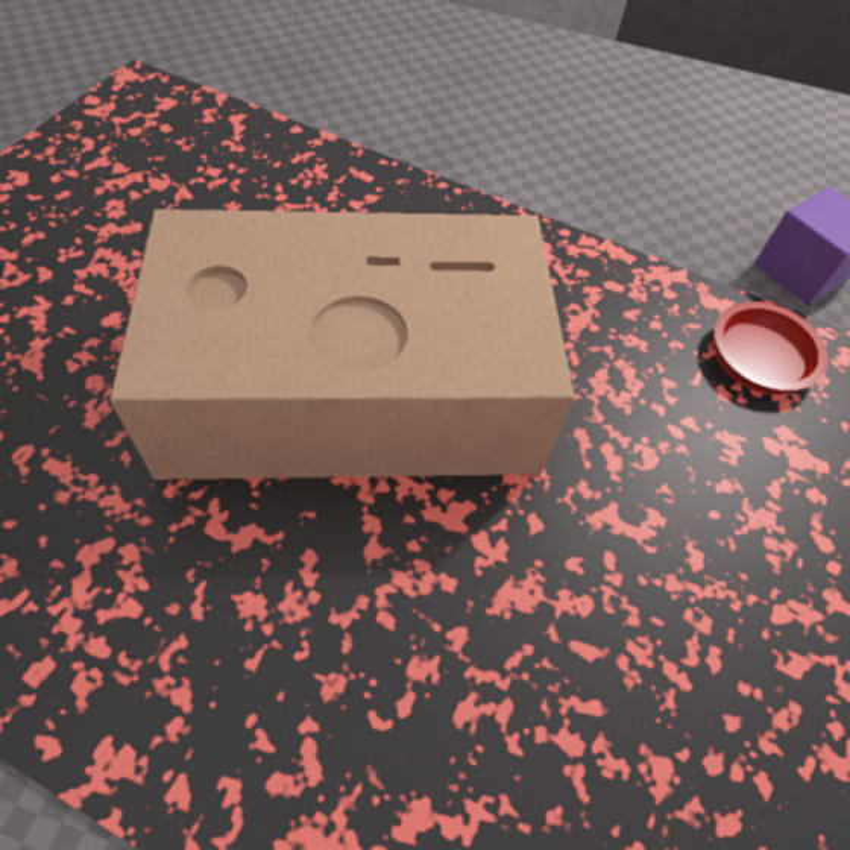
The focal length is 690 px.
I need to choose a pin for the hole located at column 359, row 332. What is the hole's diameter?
4 centimetres
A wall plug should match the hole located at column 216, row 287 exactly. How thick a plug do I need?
2 centimetres
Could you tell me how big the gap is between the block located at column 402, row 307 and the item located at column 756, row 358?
9 centimetres
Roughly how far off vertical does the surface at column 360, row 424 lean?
0 deg
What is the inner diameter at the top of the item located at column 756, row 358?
4 centimetres
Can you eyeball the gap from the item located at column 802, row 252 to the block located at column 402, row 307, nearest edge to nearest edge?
14 centimetres
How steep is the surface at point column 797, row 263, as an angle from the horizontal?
90 deg
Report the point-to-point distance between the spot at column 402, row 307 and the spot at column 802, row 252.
22 centimetres
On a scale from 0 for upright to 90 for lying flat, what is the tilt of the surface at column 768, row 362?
90 deg
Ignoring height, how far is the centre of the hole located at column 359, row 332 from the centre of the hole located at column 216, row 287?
6 centimetres
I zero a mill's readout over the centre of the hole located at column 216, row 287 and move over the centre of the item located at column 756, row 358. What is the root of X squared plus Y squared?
24 centimetres
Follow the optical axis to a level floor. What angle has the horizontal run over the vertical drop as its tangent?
33 deg
